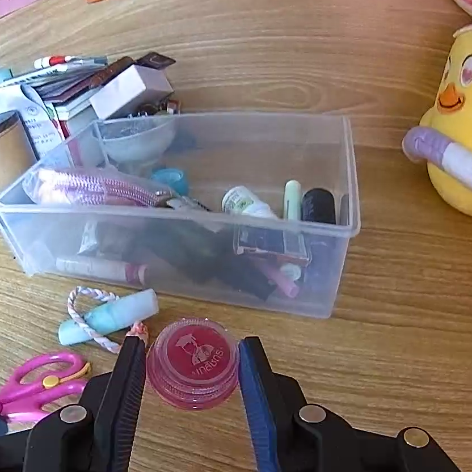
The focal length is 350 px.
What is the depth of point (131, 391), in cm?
9.1
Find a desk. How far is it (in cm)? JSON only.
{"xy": [422, 397], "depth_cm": 15.1}
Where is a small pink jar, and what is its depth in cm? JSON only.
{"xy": [192, 367], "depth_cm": 11.7}
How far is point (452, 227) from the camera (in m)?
0.24
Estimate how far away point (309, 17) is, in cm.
28.7
